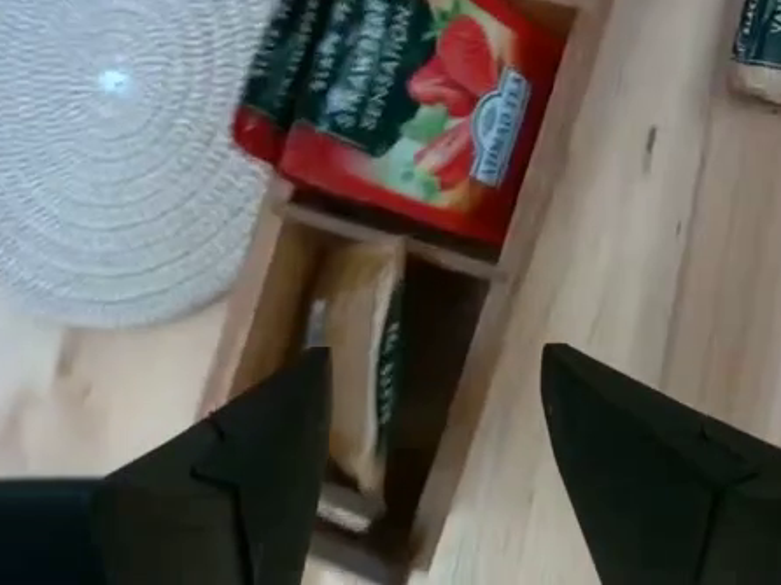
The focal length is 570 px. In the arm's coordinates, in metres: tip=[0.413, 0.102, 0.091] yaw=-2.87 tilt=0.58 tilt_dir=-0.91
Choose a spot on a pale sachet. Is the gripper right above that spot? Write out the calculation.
Pale sachet: pixel (363, 366)
Going straight down, the gripper lands at: (466, 374)
Offset right in the image ≈ -0.024 m
Offset up in the image ≈ 0.002 m
Image right, in the arm's axes = (cos(yaw), sin(yaw)) = (cos(-2.87), sin(-2.87)) = (-0.963, -0.268)
Image up, in the arm's axes = (-sin(yaw), cos(yaw)) = (0.268, -0.963)
Move = offset right × image right + offset up × image up = -0.024 × (-0.963, -0.268) + 0.002 × (0.268, -0.963) = (0.024, 0.005) m
New position = tip + move = (0.413, 0.102) + (0.024, 0.005) = (0.437, 0.107) m
Length of the move = √(0.024² + 0.005²) = 0.025 m
Lined up (within 0.02 m)? 0.025 ≥ 0.02, so no
